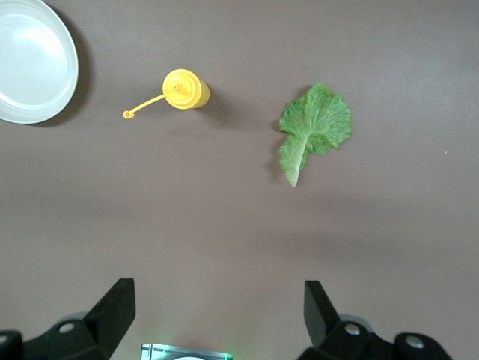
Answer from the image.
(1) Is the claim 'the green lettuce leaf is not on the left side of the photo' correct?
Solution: yes
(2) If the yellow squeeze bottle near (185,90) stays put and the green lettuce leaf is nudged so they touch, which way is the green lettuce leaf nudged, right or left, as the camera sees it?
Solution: left
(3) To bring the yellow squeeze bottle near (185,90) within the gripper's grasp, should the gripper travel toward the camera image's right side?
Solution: no
